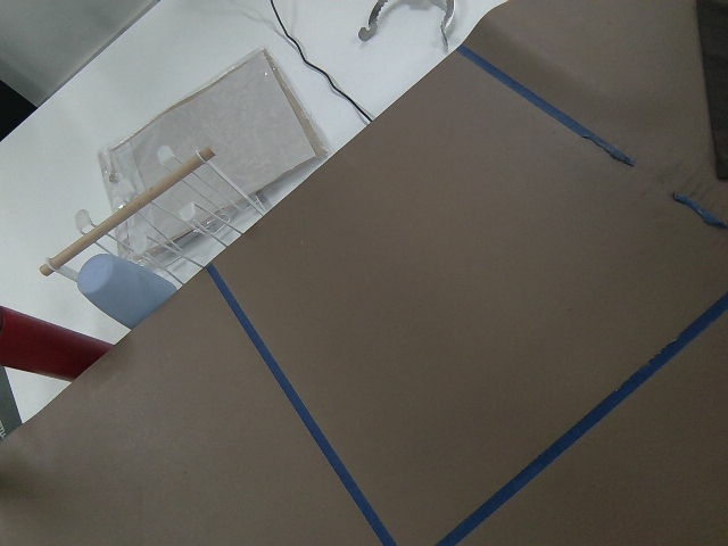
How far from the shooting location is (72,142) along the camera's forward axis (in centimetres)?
98.3

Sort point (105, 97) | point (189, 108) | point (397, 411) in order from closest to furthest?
point (397, 411) < point (189, 108) < point (105, 97)

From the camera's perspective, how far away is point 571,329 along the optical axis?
0.477 meters

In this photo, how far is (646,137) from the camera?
0.520m

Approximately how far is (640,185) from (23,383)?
86.9 cm

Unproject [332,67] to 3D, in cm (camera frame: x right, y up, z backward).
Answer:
(-5.0, 32.9, -83.6)

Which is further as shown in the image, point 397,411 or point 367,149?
point 367,149

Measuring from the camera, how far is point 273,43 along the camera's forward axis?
35.53 inches

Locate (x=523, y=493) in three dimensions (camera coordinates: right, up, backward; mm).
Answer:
(133, -181, -441)

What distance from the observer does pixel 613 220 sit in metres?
0.501

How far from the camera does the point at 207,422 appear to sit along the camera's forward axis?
1.844 ft

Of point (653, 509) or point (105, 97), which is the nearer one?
point (653, 509)

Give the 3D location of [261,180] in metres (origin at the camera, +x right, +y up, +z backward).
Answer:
(-0.154, 0.143, -0.790)

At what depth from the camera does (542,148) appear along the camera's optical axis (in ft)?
1.813

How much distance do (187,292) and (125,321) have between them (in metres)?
0.087

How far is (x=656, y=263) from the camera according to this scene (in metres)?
0.474

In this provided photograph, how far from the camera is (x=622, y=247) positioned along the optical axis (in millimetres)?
489

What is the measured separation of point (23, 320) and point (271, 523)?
1.177ft

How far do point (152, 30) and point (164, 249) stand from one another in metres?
0.516

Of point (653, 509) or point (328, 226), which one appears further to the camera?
point (328, 226)

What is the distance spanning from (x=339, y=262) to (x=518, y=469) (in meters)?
0.273

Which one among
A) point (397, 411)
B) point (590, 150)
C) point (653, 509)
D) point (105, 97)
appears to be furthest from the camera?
point (105, 97)

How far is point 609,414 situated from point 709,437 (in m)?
0.073
